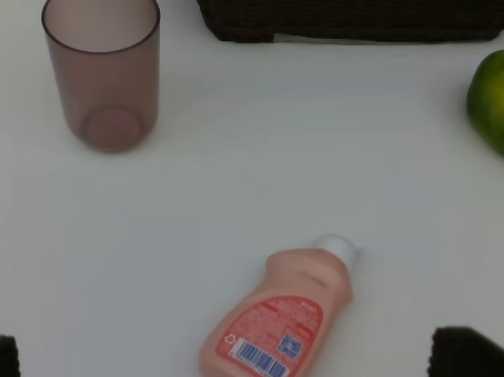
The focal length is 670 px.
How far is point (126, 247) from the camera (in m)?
0.422
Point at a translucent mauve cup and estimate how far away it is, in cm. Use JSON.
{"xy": [101, 21], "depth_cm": 43.7}
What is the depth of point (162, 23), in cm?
54.0
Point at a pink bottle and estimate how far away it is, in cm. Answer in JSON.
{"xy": [259, 356], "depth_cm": 35.3}
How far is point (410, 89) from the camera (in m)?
0.513
